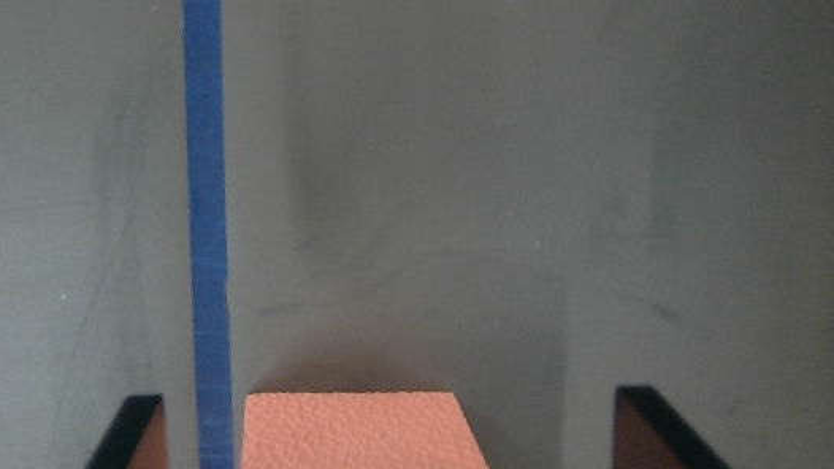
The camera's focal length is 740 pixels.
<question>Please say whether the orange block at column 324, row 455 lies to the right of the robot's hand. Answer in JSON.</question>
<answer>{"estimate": false}</answer>
